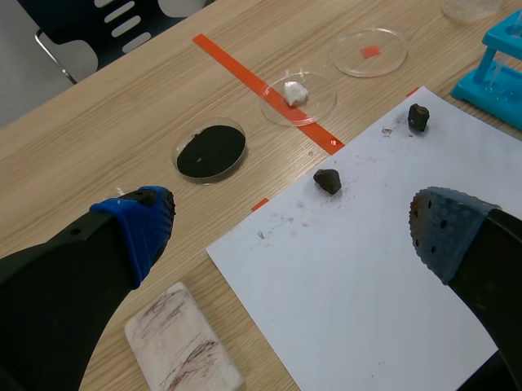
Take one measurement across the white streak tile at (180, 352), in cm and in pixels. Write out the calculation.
Actual size ≈ 6.2 cm
Edge pixels: (144, 376), (213, 332)
Size in the image = √((213 - 144)² + (376 - 332)²) = 82 px
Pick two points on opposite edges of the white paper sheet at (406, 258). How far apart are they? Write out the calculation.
Actual size ≈ 21.2 cm
Edge pixels: (331, 157), (483, 362)
Size in the image = √((483 - 331)² + (362 - 157)²) = 255 px
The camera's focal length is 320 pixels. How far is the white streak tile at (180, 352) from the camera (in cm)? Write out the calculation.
Distance = focal length · actual size / size in the image = 320 · 6.2 / 82 = 24.2 cm
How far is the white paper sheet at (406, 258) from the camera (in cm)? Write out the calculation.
Distance = focal length · actual size / size in the image = 320 · 21.2 / 255 = 26.6 cm
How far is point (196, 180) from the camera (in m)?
0.357
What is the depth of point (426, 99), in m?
0.349
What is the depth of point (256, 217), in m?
0.317
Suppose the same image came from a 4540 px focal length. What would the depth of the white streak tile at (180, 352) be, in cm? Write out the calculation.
Distance = focal length · actual size / size in the image = 4540 · 6.2 / 82 = 343.3 cm
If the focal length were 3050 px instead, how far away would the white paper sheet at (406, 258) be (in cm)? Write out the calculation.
Distance = focal length · actual size / size in the image = 3050 · 21.2 / 255 = 253.6 cm
